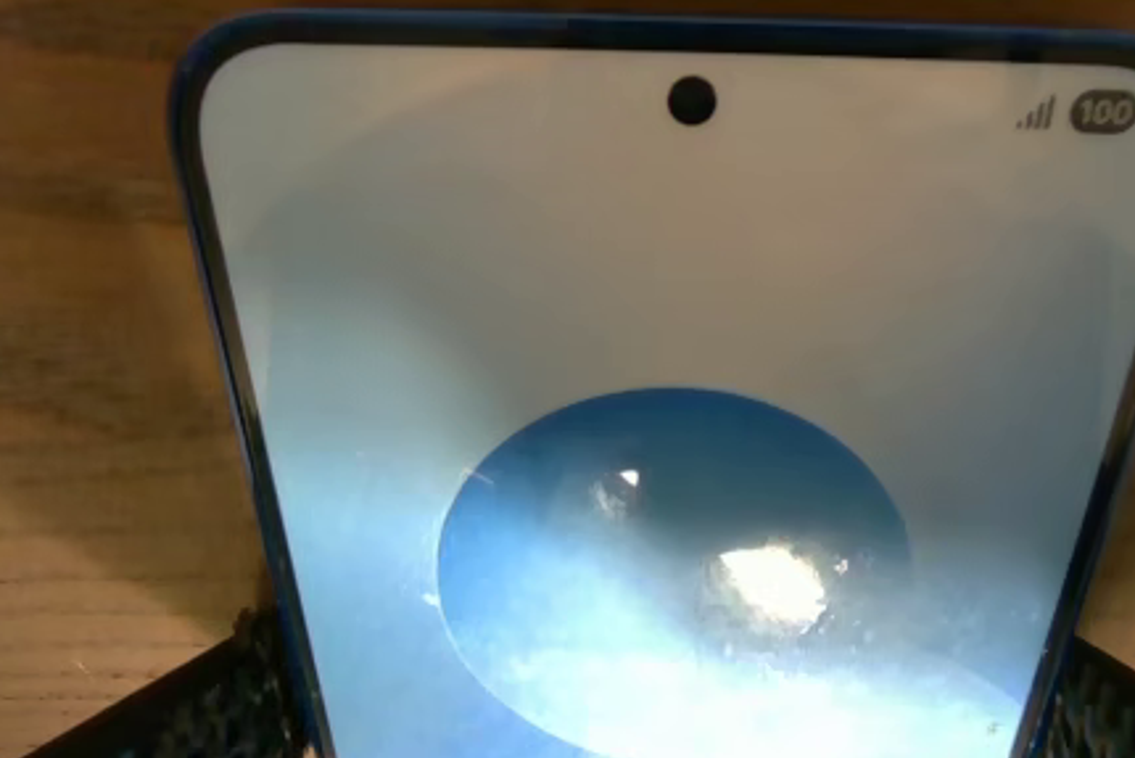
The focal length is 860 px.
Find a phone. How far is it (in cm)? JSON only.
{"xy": [695, 294], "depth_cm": 6.8}
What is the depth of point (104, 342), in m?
0.076
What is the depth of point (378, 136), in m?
0.063
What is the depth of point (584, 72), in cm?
6.1
